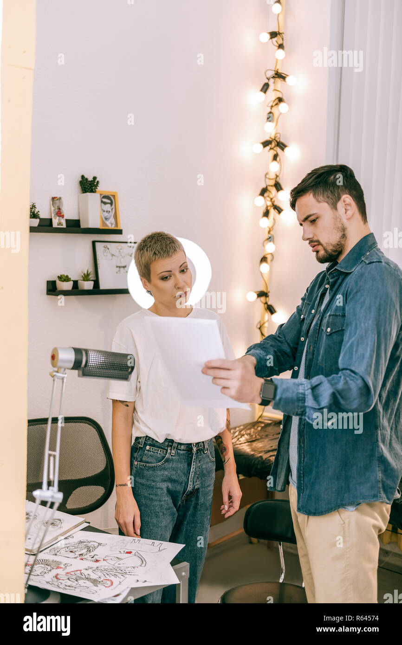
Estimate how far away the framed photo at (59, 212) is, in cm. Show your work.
Opposite edges: (55, 196), (59, 227)
Real size ≈ 14.4 cm
Size in the image = √((59 − 55)² + (227 − 196)²) = 31 px
Focal length ≈ 560 px
Depth = focal length × real size ÷ size in the image = 560 × 14.4 ÷ 31 = 260.1 cm
